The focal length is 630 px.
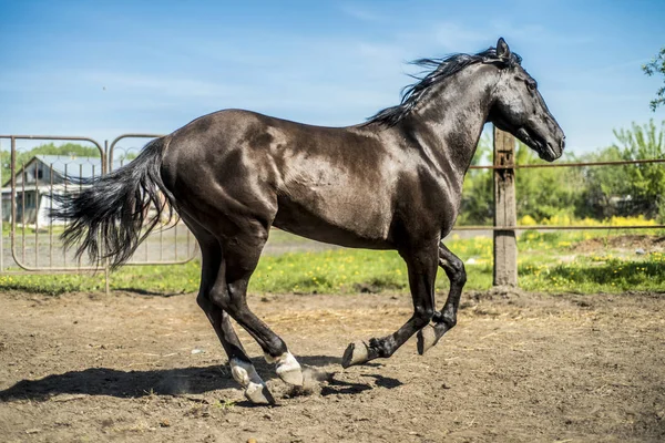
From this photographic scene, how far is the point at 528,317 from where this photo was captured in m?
7.30

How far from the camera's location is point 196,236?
182 inches

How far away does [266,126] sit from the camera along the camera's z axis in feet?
14.1

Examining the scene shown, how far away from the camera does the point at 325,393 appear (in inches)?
175

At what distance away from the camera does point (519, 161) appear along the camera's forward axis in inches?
1114

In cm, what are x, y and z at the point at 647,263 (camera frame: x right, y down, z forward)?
(496, 65, 997)

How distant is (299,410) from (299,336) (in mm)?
2593

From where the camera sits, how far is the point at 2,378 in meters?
4.79

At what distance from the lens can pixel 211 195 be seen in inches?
162

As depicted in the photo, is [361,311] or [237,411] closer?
[237,411]

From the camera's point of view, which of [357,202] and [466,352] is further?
[466,352]

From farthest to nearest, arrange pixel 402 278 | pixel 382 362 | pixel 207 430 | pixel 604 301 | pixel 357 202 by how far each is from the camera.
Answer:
pixel 402 278 → pixel 604 301 → pixel 382 362 → pixel 357 202 → pixel 207 430

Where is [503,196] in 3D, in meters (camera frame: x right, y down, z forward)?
(2.42, -0.35, 8.96)

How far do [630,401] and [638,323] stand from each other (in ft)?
9.89

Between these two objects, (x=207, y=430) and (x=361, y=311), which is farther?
(x=361, y=311)

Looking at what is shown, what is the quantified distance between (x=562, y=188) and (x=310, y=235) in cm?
2964

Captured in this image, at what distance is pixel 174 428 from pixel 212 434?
0.28 meters

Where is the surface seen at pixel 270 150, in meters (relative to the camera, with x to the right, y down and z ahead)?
(-0.41, -0.47, 4.19)

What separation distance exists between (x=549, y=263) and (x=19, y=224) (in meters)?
16.7

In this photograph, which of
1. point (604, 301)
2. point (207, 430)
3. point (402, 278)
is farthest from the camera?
point (402, 278)

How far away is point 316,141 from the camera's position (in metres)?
4.37

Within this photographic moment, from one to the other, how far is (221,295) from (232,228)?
0.47 metres

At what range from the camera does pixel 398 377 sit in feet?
15.6
